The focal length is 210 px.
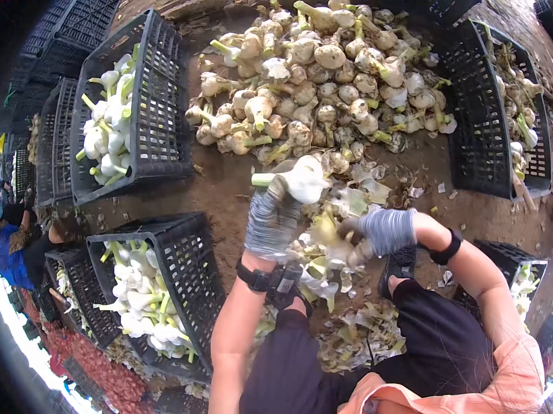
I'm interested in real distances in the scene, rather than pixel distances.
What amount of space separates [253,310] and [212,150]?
39.3 centimetres

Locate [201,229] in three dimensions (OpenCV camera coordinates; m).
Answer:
(-0.200, 0.058, 0.535)

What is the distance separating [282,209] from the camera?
33.4 cm

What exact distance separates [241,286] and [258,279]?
37mm

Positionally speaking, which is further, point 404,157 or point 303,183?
point 404,157

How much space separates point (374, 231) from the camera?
28.7cm

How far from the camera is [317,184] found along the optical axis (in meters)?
0.25

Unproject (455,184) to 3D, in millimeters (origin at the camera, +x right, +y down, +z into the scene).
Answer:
(500, -67, 439)

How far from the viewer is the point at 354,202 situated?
447 millimetres

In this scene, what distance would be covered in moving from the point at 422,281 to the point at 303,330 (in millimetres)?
436

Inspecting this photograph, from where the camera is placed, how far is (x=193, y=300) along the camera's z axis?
0.44 m

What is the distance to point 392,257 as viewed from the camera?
1.521 ft

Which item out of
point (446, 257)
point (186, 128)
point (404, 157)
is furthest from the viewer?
point (186, 128)

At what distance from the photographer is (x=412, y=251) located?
1.463ft

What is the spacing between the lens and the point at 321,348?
21.93 inches

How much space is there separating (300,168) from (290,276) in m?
0.18

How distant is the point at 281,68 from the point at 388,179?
0.36 metres

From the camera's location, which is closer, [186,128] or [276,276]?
[276,276]

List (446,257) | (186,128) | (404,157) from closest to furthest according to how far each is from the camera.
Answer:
(446,257)
(404,157)
(186,128)

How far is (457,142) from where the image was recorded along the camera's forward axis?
0.40 meters

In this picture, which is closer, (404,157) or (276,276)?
(276,276)

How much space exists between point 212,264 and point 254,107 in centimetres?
42.0

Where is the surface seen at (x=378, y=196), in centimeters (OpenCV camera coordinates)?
(24.9, -2.7, 47.8)
